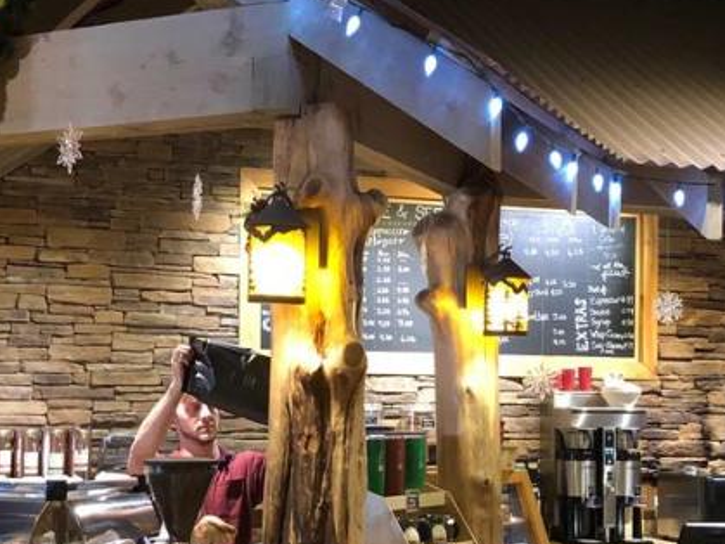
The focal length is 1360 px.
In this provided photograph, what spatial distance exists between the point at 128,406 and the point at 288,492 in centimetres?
417

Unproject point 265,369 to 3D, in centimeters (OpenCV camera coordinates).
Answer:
(-37, 37, 516)

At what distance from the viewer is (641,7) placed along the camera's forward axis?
7.63 metres

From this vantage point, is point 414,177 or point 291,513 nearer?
point 291,513

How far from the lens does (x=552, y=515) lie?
7827 mm

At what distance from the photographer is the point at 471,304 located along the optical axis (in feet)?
17.4

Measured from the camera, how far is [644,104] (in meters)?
6.10

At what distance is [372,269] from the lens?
334 inches

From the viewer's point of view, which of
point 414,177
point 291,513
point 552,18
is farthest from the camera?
point 552,18

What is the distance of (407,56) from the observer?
4116mm

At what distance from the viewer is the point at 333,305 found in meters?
4.17

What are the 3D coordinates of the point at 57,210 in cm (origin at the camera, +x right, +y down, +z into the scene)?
(-181, -36, 809)

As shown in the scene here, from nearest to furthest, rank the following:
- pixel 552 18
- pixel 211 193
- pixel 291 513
pixel 291 513 → pixel 552 18 → pixel 211 193

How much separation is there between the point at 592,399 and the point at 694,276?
1.53 metres

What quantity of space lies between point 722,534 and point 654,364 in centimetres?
300

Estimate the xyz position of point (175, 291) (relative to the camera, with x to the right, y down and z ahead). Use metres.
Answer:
(-1.13, 0.12, 8.23)

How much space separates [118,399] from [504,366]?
246 cm

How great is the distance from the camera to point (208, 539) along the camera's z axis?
461 cm

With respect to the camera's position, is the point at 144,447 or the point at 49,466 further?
the point at 49,466

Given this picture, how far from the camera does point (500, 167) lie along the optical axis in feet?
14.2

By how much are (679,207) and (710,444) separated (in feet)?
14.0

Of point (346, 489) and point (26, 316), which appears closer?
point (346, 489)

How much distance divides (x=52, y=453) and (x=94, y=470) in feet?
0.85
